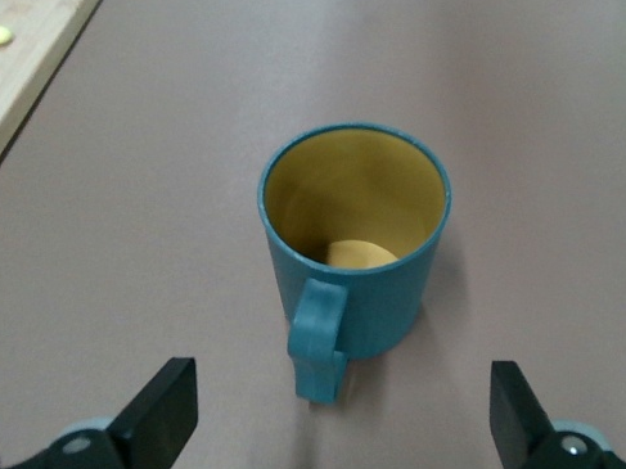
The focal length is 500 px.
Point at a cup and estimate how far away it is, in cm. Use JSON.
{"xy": [354, 194], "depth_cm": 26.0}
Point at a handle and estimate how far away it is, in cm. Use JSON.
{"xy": [319, 362], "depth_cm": 18.8}
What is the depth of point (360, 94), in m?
0.400
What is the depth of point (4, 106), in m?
0.337
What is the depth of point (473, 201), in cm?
33.3
